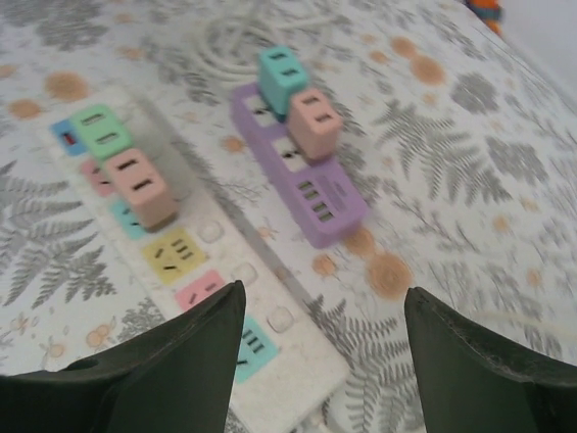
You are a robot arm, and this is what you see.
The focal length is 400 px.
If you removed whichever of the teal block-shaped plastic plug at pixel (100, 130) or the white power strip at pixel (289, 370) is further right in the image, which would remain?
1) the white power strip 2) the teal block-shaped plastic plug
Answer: 2
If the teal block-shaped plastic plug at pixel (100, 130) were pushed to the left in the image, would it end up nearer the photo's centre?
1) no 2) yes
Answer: 1
